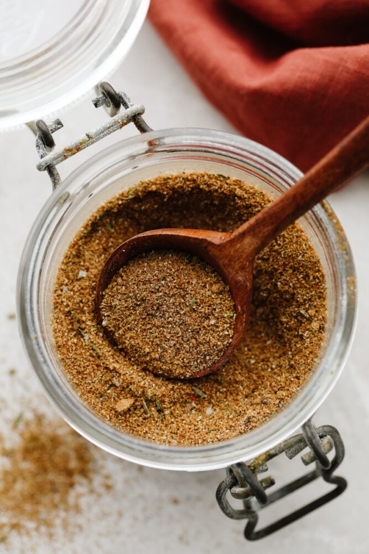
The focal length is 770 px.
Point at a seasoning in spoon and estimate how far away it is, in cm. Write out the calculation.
Position in the image: (169, 312)
Edges: (110, 281), (228, 344)
Size in the image = sqrt((228 - 110)**2 + (344 - 281)**2) = 134 px
Real size ~ 3.9 cm
Distance = focal length * real size / size in the image = 770 * 3.9 / 134 = 22.4 cm
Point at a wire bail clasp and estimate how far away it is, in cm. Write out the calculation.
Position in the image: (257, 487)
Edges: (225, 514), (342, 442)
Size in the image = sqrt((342 - 225)**2 + (514 - 442)**2) = 137 px
Real size ~ 4.1 cm
Distance = focal length * real size / size in the image = 770 * 4.1 / 137 = 23.0 cm
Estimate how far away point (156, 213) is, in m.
0.237
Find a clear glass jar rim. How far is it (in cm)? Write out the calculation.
Position in the image: (136, 444)
Edges: (145, 134), (217, 466)
Size in the image = sqrt((217 - 145)**2 + (466 - 134)**2) = 340 px
Real size ~ 9.6 cm
Distance = focal length * real size / size in the image = 770 * 9.6 / 340 = 21.7 cm
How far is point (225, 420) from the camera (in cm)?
22.6
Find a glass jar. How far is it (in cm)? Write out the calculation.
Position in the image: (125, 175)
Edges: (89, 162), (289, 436)
Size in the image = sqrt((289 - 89)**2 + (436 - 162)**2) = 339 px
Real size ~ 9.8 cm
Distance = focal length * real size / size in the image = 770 * 9.8 / 339 = 22.3 cm
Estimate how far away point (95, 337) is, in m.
0.229
